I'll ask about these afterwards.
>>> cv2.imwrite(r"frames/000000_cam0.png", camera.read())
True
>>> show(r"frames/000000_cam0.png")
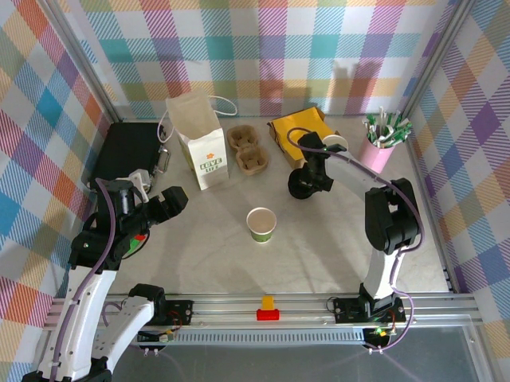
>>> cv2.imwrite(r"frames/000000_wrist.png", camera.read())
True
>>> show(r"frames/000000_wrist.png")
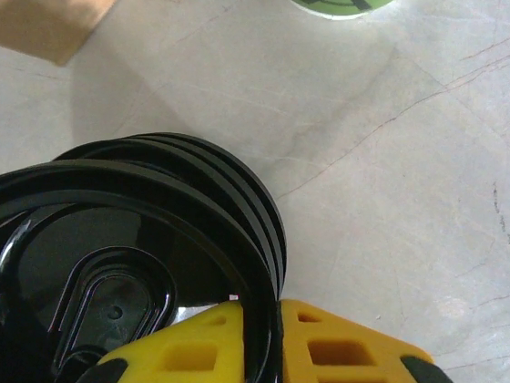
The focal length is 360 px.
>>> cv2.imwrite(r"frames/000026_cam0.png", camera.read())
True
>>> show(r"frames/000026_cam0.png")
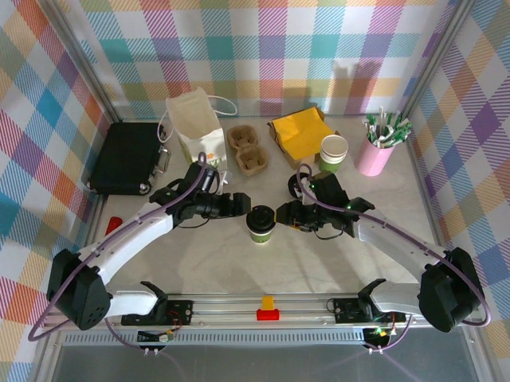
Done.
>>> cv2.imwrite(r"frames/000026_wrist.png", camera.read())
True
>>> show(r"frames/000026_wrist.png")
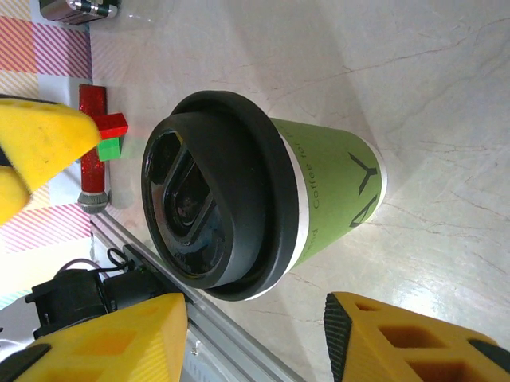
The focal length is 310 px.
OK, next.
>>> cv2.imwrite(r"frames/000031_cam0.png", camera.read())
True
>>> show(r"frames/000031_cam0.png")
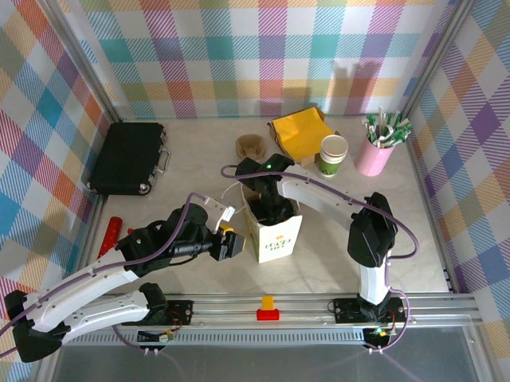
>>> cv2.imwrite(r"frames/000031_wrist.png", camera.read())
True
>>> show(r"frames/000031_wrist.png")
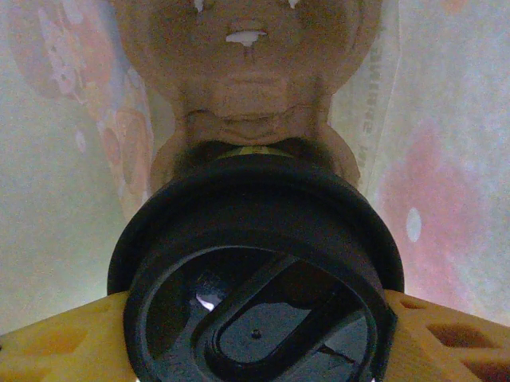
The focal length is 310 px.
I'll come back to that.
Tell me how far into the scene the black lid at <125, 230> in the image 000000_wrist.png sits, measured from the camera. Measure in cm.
Somewhere near 10.2 cm.
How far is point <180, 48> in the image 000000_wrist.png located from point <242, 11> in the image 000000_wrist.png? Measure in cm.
About 2.9 cm, straight-line.
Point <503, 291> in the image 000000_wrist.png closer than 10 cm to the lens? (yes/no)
No
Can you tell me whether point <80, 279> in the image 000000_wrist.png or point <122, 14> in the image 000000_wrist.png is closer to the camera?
Point <80, 279> in the image 000000_wrist.png is nearer.
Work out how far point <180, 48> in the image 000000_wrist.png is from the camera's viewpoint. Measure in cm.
Estimated at 14.4 cm.
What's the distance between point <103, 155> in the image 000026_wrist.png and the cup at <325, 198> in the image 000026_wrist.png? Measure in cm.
Best guess: 46.6 cm.
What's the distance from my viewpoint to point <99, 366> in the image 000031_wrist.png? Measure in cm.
Roughly 6.9 cm from the viewpoint.
